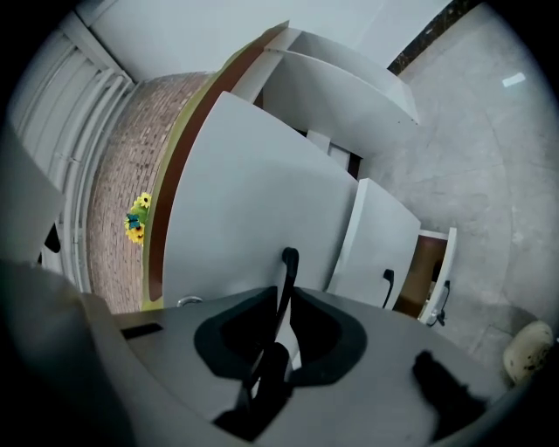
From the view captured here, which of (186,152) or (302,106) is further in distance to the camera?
(302,106)

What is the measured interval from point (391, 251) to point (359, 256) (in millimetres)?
68

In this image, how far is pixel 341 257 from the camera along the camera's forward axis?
123 millimetres

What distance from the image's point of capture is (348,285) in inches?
4.78

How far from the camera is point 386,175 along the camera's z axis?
551 mm

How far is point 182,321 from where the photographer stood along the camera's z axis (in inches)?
1.75

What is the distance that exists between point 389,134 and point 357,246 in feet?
2.473

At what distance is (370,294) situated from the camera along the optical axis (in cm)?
13.8

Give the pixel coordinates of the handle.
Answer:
(287,261)

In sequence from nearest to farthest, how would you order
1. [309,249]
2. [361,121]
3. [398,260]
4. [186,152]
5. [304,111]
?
[309,249] < [398,260] < [186,152] < [361,121] < [304,111]

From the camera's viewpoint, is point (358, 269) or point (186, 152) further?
point (186, 152)

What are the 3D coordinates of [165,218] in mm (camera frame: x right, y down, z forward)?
(-247, -11, 225)

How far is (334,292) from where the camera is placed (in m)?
0.117

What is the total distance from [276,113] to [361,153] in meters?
0.585

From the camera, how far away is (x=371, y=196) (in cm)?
12.1

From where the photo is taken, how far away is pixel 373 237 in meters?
0.127

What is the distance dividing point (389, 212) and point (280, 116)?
0.793 metres

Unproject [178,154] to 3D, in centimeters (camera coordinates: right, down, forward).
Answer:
(-20.7, -13.9, 20.4)
